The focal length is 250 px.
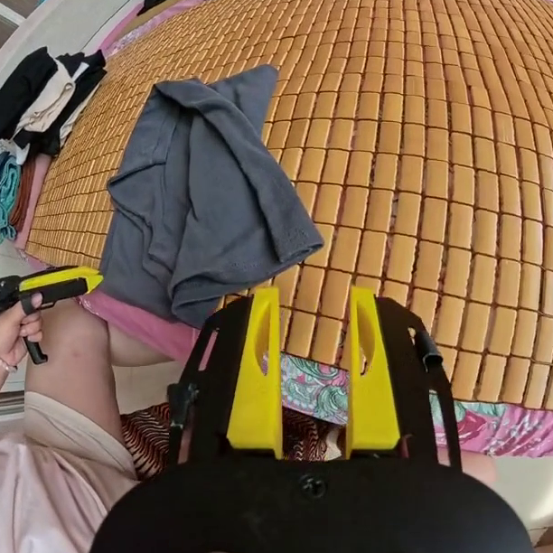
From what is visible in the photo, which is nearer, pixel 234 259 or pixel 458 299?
pixel 458 299

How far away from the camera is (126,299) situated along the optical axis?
1.012 ft

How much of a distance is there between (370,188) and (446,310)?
124 mm

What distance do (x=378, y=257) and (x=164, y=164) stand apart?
307 millimetres

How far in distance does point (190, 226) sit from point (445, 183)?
0.255m

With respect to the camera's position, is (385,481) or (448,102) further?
(448,102)

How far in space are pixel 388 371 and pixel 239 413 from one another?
1.83 inches

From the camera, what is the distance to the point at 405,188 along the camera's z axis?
7.64 inches

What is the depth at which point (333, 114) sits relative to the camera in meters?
0.234

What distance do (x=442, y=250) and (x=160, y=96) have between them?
449mm

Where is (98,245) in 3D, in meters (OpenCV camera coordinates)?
(-0.295, -0.053, 0.367)

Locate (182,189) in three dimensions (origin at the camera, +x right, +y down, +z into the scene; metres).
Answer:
(-0.118, -0.106, 0.294)

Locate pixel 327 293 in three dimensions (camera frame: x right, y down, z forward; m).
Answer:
(0.043, 0.014, 0.209)

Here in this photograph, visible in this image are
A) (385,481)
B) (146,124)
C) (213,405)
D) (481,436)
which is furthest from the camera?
(146,124)

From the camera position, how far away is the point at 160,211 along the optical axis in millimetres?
301

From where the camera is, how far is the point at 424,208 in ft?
0.609

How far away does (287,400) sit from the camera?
0.225 meters

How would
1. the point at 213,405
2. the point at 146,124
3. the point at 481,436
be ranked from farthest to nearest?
the point at 146,124 > the point at 481,436 > the point at 213,405

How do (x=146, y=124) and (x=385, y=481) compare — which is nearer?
(x=385, y=481)

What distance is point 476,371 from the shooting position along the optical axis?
0.150 m

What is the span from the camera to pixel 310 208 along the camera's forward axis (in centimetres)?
22.6

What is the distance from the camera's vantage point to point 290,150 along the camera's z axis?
0.245m

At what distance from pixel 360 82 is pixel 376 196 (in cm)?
15.2
